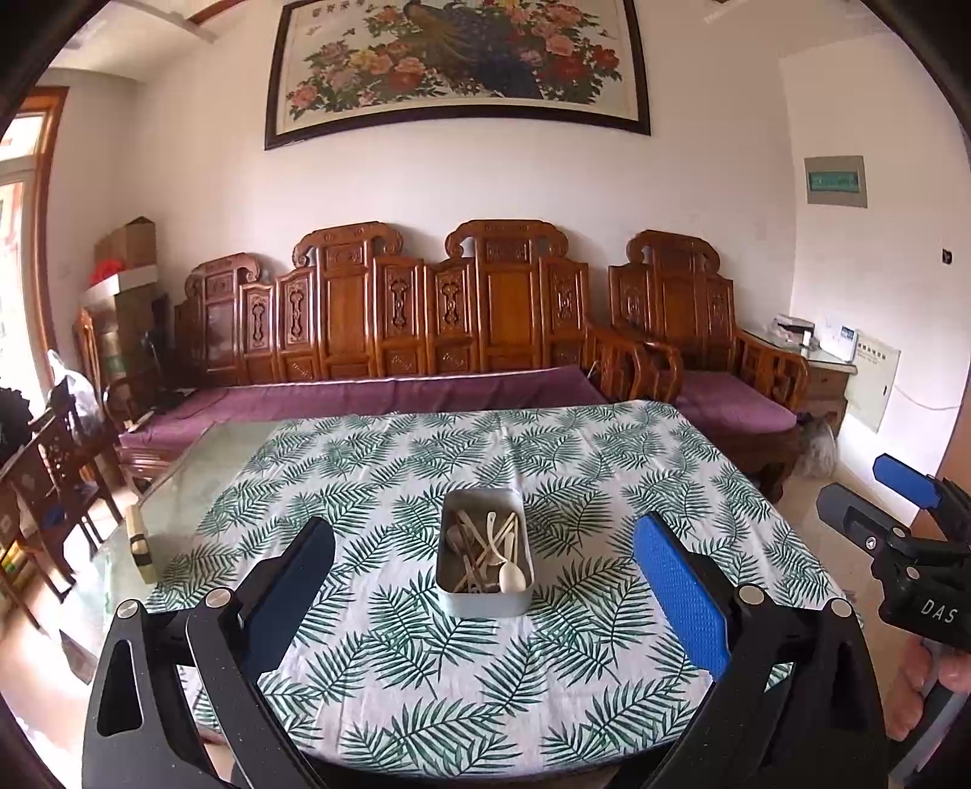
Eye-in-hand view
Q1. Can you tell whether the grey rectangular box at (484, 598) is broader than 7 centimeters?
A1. Yes.

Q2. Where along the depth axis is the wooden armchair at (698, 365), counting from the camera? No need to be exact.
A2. 157 centimeters.

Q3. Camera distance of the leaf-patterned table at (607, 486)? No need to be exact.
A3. 66 centimeters.

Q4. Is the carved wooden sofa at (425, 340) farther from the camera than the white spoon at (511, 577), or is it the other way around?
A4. The carved wooden sofa.

